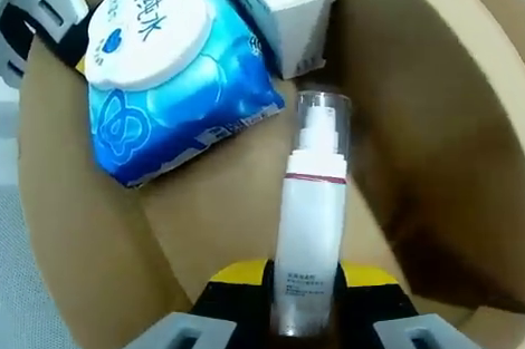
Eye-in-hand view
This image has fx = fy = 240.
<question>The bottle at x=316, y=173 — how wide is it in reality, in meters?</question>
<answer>0.027</answer>
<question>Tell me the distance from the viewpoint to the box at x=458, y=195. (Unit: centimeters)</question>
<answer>7.2</answer>
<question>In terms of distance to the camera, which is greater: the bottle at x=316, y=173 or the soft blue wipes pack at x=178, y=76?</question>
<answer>bottle</answer>
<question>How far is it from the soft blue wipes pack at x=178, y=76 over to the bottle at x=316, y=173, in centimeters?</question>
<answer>7.1</answer>
